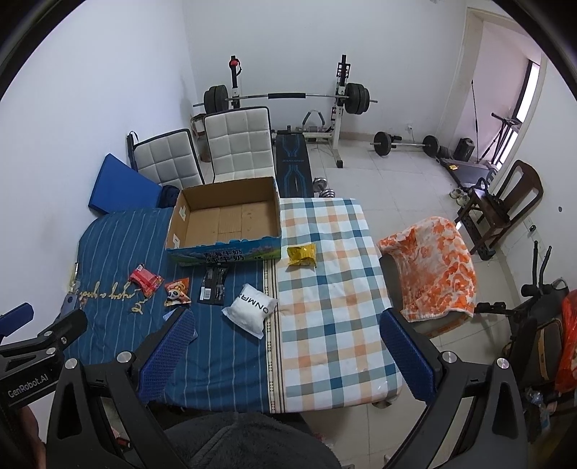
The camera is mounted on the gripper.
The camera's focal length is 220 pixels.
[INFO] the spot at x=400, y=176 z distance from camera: 2019 mm
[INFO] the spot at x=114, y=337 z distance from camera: 503 mm
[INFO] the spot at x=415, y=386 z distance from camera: 71 mm
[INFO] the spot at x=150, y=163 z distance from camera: 1062 mm
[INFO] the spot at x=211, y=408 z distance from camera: 434 mm
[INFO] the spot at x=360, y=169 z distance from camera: 2049 mm
